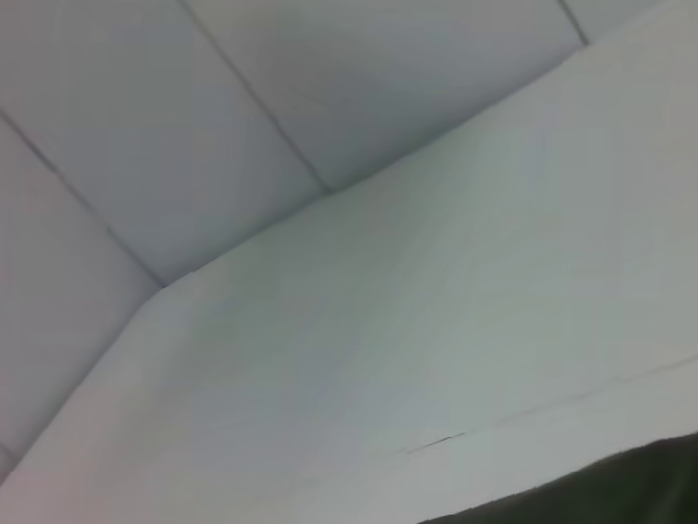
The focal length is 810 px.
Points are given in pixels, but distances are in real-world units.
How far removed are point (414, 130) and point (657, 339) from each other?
632 millimetres

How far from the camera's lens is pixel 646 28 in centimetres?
83.9

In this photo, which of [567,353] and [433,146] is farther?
[433,146]

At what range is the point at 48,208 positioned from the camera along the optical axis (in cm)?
123.1

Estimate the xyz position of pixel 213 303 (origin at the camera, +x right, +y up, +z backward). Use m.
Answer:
(-0.178, -0.055, -1.074)

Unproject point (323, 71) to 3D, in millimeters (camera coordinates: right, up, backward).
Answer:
(-32, 238, -1024)

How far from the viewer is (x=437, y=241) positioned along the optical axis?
75.4 centimetres

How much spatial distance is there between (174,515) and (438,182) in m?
0.439

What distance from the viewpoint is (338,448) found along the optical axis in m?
0.567

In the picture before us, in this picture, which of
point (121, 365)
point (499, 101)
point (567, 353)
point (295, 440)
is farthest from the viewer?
point (121, 365)

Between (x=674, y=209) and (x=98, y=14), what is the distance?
0.807m

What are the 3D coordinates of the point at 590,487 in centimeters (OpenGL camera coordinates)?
(10.3, -9.6, -34.4)

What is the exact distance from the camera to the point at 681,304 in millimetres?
453

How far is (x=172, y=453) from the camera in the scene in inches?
29.72

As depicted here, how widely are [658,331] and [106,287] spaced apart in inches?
39.15

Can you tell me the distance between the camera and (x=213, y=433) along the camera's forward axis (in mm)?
730

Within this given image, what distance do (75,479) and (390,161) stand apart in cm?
53.4

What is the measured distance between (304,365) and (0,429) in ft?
1.823

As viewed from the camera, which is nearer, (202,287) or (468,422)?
(468,422)

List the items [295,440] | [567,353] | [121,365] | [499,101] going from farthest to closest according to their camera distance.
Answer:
[121,365], [499,101], [295,440], [567,353]

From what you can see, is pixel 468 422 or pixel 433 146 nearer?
pixel 468 422

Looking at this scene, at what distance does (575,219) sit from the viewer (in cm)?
61.6

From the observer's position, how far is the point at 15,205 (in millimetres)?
1190
